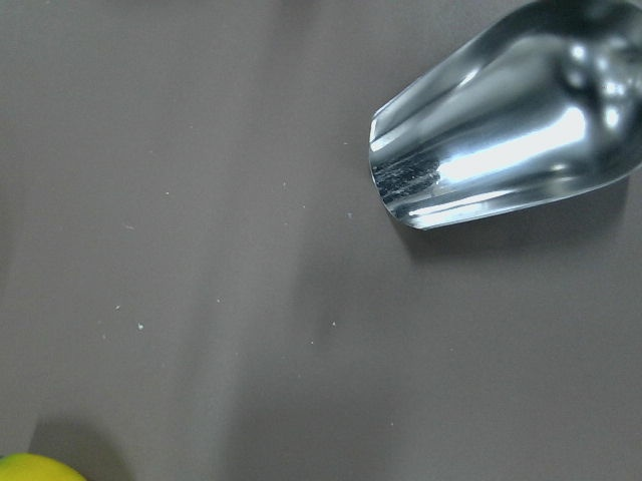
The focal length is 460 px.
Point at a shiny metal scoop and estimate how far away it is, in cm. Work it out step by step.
Location: (502, 130)
Opposite edges: (491, 26), (532, 206)
Size in the image = √((532 − 491)² + (206 − 26)²) = 185 px
Real size ≈ 9.6 cm
Depth = focal length × real size ÷ size in the image = 460 × 9.6 ÷ 185 = 23.9 cm
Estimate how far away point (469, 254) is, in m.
0.258
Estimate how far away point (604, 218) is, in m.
0.248
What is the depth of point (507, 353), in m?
0.249
